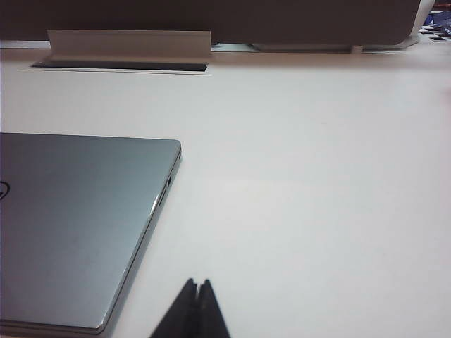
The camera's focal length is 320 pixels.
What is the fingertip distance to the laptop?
0.238m

